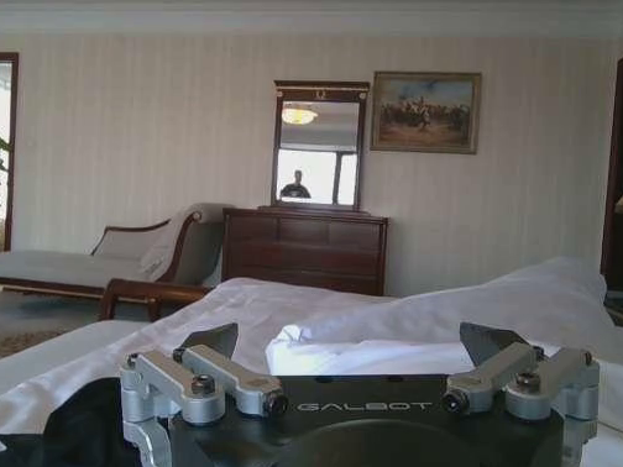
the crumpled black cotton T-shirt seen at x=50, y=461 distance from the spot at pixel x=491, y=242 (m) = 3.49
which nearer the crumpled black cotton T-shirt seen at x=50, y=461 vs the white-sheeted bed seen at x=446, y=320 = crumpled black cotton T-shirt
spatial distance the white-sheeted bed seen at x=446, y=320 to the spot at pixel x=284, y=309 (m) = 0.72
the spot at pixel x=300, y=45 z-depth (m) = 3.75
